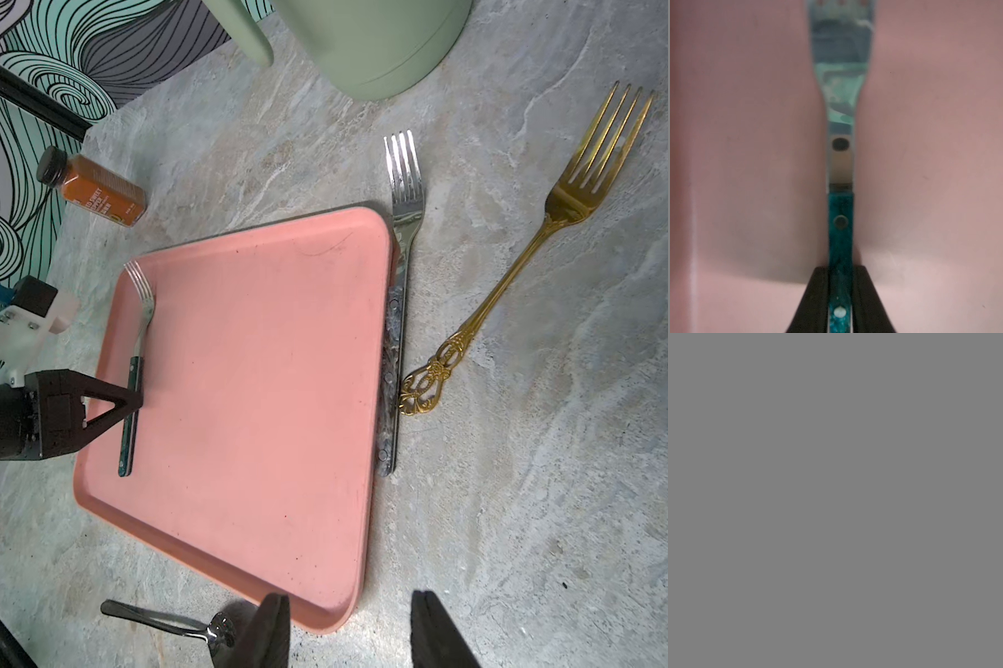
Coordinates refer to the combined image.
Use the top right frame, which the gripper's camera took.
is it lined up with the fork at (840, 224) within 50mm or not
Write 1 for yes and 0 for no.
1
